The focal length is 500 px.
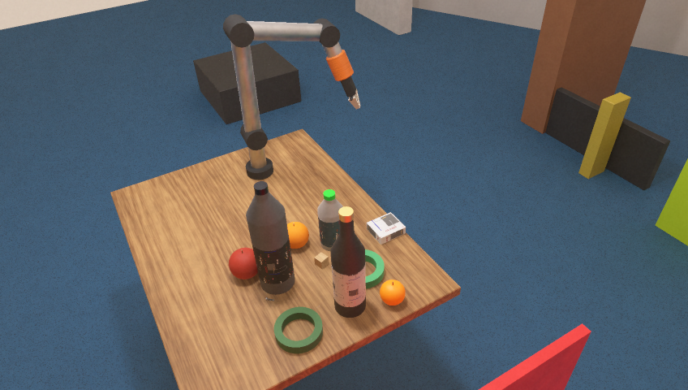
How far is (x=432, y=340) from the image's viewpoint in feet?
6.009

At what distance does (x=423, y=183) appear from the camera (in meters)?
2.539

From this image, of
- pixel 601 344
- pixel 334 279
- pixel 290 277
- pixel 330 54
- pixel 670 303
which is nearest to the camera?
pixel 334 279

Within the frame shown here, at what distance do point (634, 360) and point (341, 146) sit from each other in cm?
170.5

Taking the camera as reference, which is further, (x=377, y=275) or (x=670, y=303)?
(x=670, y=303)

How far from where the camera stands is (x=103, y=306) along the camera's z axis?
2.004m

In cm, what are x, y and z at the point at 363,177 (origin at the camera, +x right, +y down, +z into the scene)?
(9.8, -9.0, 259.3)

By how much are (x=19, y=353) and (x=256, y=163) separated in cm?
117.4

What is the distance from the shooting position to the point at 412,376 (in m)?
1.723

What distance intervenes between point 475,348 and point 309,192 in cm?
84.0

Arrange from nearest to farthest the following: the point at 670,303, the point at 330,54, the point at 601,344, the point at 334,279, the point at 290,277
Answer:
the point at 334,279 → the point at 290,277 → the point at 330,54 → the point at 601,344 → the point at 670,303

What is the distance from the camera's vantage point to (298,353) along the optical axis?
3.654ft

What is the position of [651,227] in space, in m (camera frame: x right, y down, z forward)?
(1.371, 0.146, 2.236)

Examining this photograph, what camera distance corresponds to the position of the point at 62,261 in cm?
220.6

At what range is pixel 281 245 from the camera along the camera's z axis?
1.156 meters

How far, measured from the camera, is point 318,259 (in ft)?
4.254

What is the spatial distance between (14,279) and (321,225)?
5.250 ft

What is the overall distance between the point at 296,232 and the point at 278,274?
0.155 m

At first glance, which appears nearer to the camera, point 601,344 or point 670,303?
point 601,344

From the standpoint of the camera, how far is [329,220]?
50.48 inches

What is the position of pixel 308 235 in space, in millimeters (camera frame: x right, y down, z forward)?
(-95, 108, 1354)

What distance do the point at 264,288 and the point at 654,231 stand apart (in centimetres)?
184.3

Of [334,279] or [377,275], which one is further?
[377,275]
